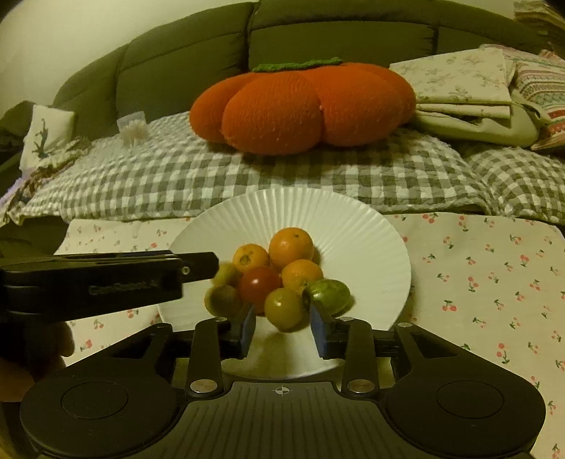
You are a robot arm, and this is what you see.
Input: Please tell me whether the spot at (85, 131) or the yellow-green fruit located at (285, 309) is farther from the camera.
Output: The spot at (85, 131).
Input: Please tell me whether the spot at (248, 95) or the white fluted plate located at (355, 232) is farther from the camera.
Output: The spot at (248, 95).
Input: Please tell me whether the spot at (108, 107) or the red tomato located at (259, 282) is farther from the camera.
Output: The spot at (108, 107).
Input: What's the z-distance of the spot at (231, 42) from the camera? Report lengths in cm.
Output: 70.6 cm.
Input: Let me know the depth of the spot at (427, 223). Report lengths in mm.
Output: 261 mm.
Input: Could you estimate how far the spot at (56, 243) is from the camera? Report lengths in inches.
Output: 19.4 in.
